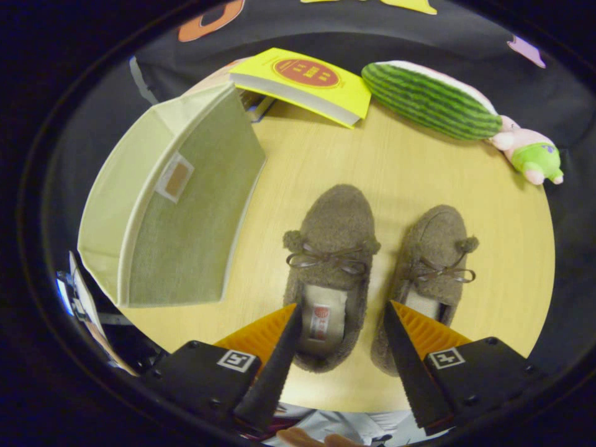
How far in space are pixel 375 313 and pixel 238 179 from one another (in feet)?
0.85

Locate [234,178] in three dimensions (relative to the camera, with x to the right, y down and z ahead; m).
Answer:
(-0.082, -0.064, 0.240)

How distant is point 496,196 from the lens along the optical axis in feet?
0.75

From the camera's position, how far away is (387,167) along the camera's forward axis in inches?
11.26

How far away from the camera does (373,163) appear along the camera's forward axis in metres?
0.29

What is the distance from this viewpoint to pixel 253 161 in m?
0.28

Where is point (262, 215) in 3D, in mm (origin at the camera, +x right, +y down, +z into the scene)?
(-50, -14, 282)

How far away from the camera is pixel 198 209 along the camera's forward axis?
18.4cm

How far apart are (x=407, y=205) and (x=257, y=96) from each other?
0.36 meters

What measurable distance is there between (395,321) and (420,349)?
44mm

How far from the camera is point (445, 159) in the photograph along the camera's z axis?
0.28 meters

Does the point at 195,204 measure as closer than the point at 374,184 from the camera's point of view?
Yes

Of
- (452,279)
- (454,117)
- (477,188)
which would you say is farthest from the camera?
(477,188)

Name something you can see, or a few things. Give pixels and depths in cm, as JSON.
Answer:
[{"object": "table", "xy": [384, 167], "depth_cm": 28.6}]

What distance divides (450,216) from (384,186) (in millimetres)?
116

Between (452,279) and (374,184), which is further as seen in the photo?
(374,184)

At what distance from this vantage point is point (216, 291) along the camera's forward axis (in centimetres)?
23.7

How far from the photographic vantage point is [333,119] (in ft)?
1.02
